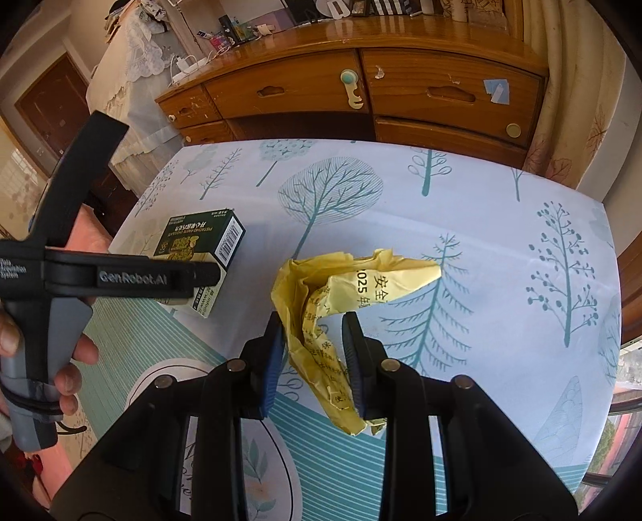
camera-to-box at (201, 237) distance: 194 mm
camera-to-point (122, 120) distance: 765 mm
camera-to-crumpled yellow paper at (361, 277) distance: 113 mm
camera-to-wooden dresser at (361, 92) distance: 413 mm
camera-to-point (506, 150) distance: 335 mm
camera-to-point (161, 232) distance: 279 mm
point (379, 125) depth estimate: 463 mm
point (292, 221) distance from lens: 217 mm
